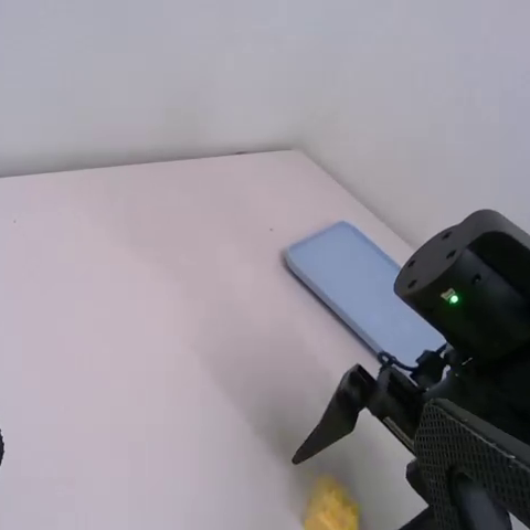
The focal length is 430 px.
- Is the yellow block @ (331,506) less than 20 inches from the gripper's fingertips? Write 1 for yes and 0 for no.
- 1
